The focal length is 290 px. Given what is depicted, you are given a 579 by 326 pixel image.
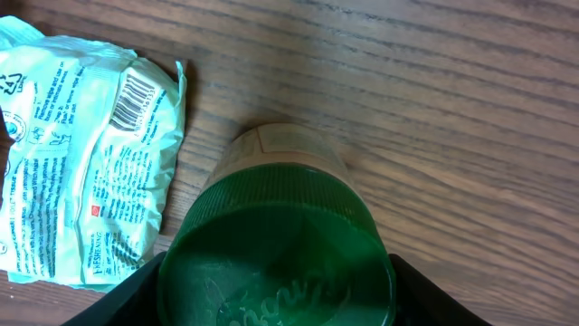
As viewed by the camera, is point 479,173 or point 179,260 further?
point 479,173

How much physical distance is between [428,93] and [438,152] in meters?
0.032

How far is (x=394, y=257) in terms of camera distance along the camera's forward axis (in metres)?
0.089

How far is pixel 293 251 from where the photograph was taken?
0.070 metres

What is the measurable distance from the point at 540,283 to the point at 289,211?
0.205m

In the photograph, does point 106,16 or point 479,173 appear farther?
point 479,173

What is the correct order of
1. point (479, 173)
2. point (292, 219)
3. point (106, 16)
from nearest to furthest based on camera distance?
point (292, 219), point (106, 16), point (479, 173)

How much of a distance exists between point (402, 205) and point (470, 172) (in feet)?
0.130

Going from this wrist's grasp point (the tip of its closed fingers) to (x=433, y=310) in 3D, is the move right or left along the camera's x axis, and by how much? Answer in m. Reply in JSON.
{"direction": "right", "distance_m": 0.033}

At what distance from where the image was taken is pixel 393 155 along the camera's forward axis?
0.153 metres

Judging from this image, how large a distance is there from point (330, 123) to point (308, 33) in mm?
43

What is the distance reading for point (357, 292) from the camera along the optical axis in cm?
7.4

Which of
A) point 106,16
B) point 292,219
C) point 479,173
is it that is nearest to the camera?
point 292,219

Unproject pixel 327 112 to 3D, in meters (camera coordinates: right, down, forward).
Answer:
(0.020, -0.024, 0.145)

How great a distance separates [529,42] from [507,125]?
0.129ft

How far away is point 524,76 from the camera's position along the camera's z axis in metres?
0.140

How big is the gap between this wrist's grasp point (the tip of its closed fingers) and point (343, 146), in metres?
0.076

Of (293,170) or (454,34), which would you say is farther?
(454,34)

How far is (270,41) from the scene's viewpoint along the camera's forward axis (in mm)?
134

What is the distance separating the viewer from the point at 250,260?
7.0 cm

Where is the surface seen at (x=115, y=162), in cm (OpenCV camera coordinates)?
(-7.7, 0.0, 13.1)

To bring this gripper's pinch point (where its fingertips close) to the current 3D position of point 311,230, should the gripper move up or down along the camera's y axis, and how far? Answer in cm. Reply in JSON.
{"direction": "up", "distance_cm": 1.9}

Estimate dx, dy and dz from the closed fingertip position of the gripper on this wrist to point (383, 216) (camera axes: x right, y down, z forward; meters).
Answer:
(0.054, -0.004, 0.071)

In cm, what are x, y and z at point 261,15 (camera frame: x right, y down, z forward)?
(-1.2, -6.5, 13.1)

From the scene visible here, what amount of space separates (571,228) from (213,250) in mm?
208

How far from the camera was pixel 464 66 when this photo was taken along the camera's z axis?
0.453ft

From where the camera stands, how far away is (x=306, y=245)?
7.0 centimetres
